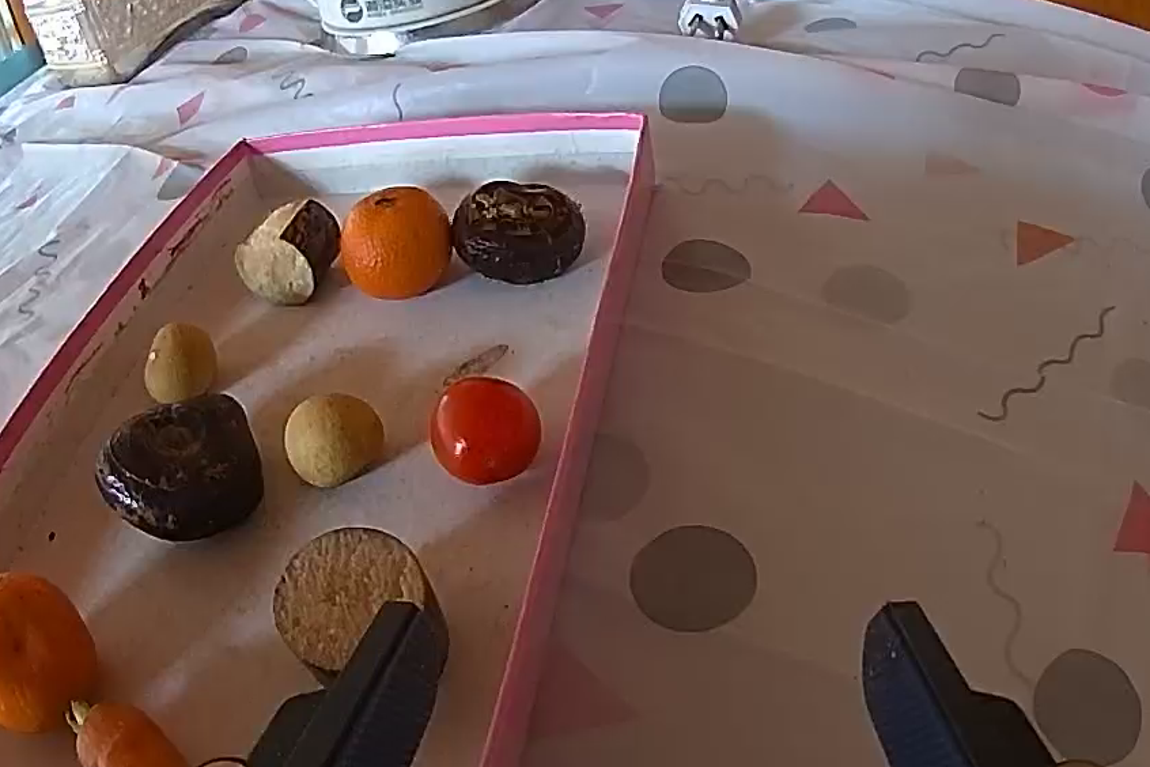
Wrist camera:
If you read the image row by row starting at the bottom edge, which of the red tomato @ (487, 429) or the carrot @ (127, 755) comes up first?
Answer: the carrot
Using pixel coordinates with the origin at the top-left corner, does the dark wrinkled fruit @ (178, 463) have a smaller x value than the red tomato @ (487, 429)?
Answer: yes
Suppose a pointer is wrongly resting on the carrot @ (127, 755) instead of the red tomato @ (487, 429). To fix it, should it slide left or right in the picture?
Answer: right
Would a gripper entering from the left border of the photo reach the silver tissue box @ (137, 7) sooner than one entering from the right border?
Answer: yes
